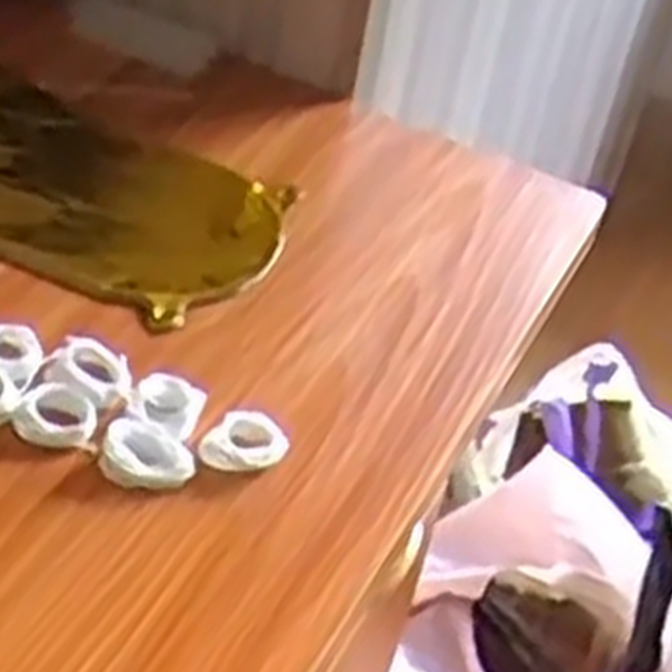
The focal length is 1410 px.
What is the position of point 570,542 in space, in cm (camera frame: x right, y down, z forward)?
(20.7, 18.5, 129.1)

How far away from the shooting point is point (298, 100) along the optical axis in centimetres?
73.6

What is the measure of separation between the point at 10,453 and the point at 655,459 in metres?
1.038

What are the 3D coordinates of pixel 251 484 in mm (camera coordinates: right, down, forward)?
(-31, 55, 521)

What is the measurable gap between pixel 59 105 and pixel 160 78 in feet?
0.179

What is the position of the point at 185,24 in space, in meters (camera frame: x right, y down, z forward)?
(-0.080, -0.165, 0.748)

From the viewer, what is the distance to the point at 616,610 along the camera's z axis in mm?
1312

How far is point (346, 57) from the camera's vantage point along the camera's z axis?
739mm

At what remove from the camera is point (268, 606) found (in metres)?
0.486

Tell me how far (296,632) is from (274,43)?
0.360 m

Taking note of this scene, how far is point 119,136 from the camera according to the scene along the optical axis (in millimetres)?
680

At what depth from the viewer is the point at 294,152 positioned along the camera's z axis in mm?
677

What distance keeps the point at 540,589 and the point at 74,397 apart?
0.844 meters

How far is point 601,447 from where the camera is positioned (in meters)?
1.455

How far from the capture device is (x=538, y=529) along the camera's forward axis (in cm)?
132.0

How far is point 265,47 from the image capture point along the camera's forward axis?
0.740 m
